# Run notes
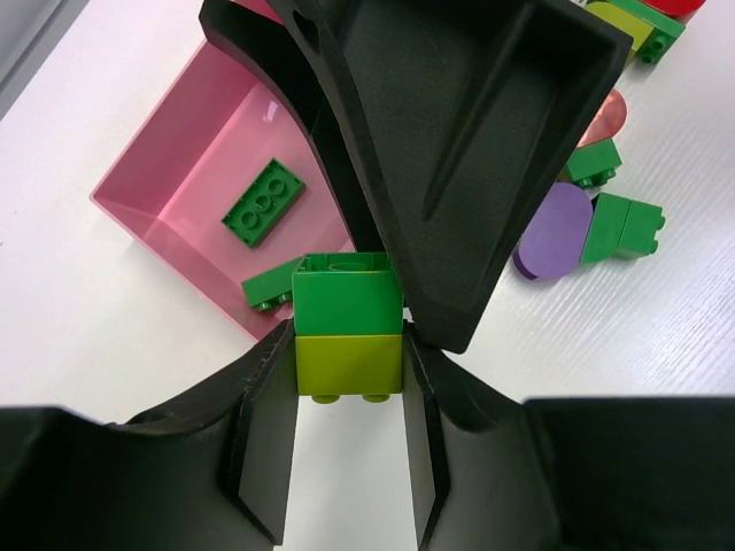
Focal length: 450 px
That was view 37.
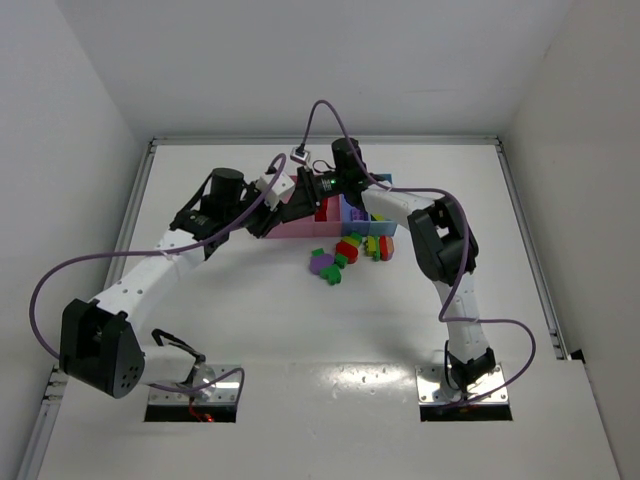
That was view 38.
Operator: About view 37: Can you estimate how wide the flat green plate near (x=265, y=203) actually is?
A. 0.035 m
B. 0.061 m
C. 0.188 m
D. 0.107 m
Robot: A
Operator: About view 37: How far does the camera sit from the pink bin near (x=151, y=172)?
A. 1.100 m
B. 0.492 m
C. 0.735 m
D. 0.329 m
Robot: D
